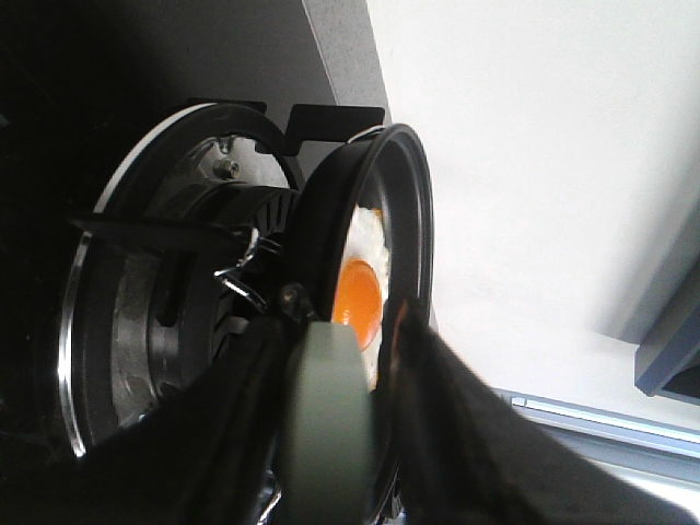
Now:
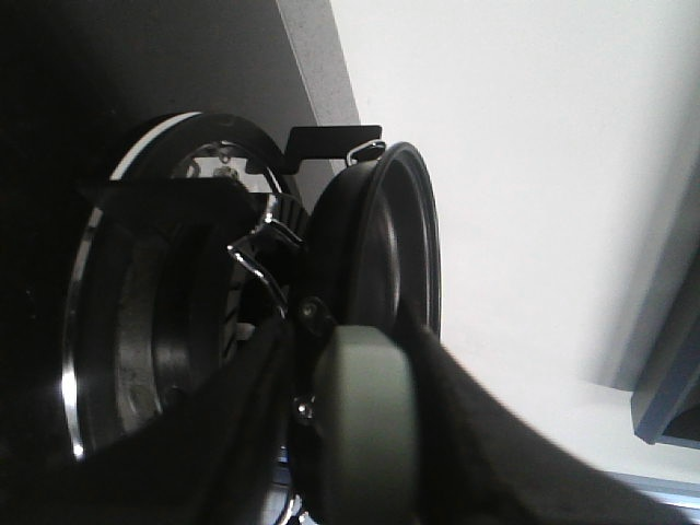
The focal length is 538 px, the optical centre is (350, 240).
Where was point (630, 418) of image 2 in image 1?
[633, 369]
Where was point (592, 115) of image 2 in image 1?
[627, 83]
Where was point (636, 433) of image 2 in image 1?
[636, 384]
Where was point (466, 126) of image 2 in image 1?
[492, 85]
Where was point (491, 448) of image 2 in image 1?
on the gripper
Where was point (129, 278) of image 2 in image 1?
[122, 290]
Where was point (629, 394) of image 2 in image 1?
[635, 346]
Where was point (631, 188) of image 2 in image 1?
[660, 159]
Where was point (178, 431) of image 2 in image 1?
on the gripper
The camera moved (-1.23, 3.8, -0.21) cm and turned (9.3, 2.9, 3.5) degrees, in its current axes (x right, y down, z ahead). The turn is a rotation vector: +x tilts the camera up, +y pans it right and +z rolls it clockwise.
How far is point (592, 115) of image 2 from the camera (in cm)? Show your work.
In image 1: (627, 83)
Lens distortion: small
With the camera's turn undone = (627, 83) rotated by (-9.3, -2.9, -3.5) degrees = (578, 162)
Disparity in y = 162 - 115 = 47 px
Pixels from centre = 162 - 240 = -78 px
Depth = (focal length × move down - pixels from centre × move ahead) / disparity = (538 × 3.8 - (-78) × (-0.21)) / 47 = (2044.4 - 16.38) / 47 = 2028.02 / 47 = 43.1 cm
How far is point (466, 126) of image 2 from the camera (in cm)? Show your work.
In image 1: (492, 85)
Lens distortion: small
With the camera's turn undone = (492, 85) rotated by (-9.3, -2.9, -3.5) degrees = (452, 170)
Disparity in y = 170 - 126 = 44 px
Pixels from centre = 170 - 240 = -70 px
Depth = (focal length × move down - pixels from centre × move ahead) / disparity = (538 × 3.8 - (-70) × (-0.21)) / 44 = (2044.4 - 14.7) / 44 = 2029.7 / 44 = 46.1 cm
